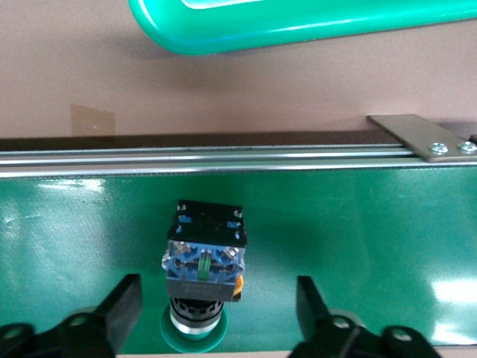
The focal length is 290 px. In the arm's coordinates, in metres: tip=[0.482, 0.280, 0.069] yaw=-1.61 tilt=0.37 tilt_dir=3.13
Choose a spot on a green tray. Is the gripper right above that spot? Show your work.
Green tray: pixel (186, 26)
Spot straight below the gripper: (221, 285)
Error right in the image ≈ -0.016 m
Error up in the image ≈ 0.130 m
Image right, in the arm's axes = (cos(yaw), sin(yaw)) = (cos(-1.61), sin(-1.61)) = (-0.039, -0.999)
Image up, in the arm's axes = (-sin(yaw), cos(yaw)) = (0.999, -0.039)
Move = error right × image right + error up × image up = -0.016 × (-0.039, -0.999) + 0.130 × (0.999, -0.039) = (0.130, 0.011) m
Target = tip + move = (0.482, 0.280) + (0.130, 0.011) = (0.612, 0.291) m
Distance to move = √(0.130² + 0.011²) = 0.130 m
Lined up (within 0.02 m)? 0.130 ≥ 0.02, so no
